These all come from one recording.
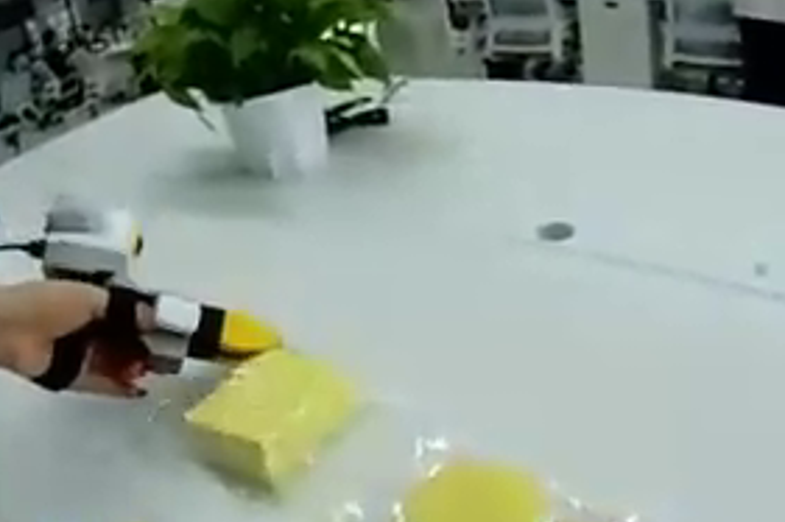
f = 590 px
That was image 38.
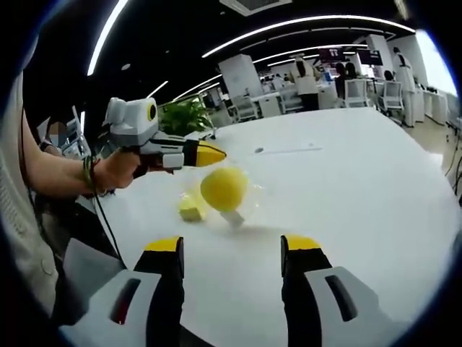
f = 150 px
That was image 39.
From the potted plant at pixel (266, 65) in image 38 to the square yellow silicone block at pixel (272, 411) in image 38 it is 54 centimeters.
